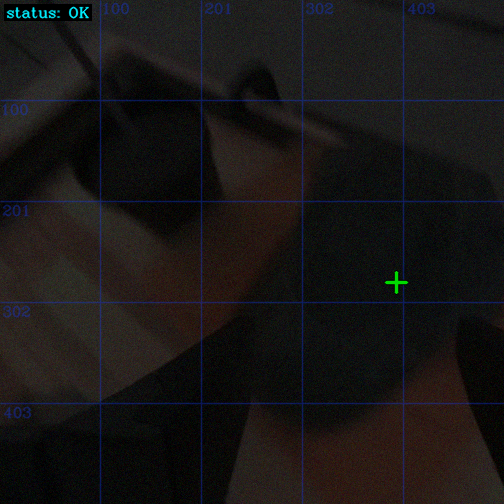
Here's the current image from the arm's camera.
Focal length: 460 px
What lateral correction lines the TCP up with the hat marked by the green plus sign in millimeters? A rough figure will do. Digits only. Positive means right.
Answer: 42
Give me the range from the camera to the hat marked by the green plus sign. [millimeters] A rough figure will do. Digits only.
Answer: 290
